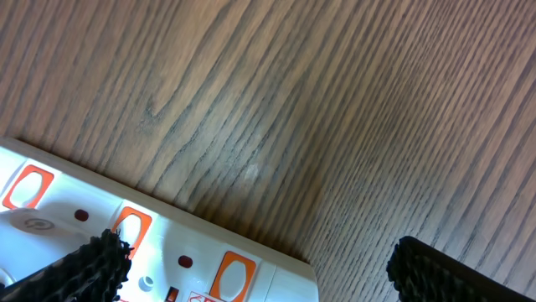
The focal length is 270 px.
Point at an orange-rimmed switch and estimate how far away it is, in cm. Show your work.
Position in the image: (237, 268)
Endpoints: (218, 272), (249, 284)
Size in pixels = sqrt((249 - 218)^2 + (284 - 272)^2) = 33 px
Physical size ≈ 1.5 cm
Distance from the camera = focal length * physical size / size in pixels = 270 * 1.5 / 33 = 12.3 cm
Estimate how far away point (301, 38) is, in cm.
14.4
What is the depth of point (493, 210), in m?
0.138
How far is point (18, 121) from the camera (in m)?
0.156
